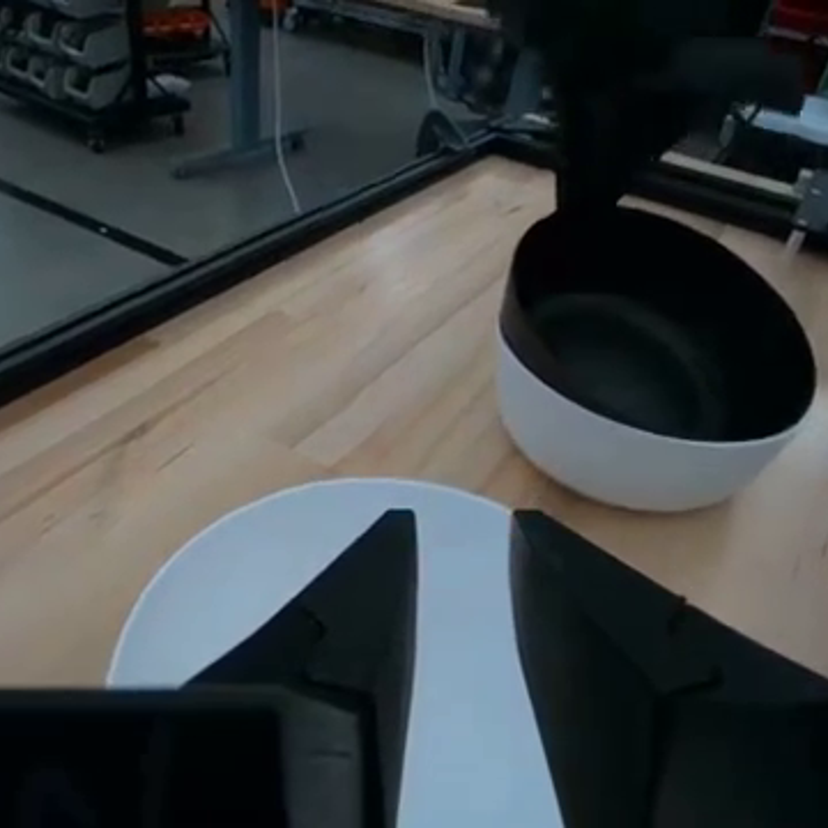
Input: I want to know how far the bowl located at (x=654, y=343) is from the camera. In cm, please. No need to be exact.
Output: 41 cm
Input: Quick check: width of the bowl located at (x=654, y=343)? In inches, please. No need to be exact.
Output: 6 in
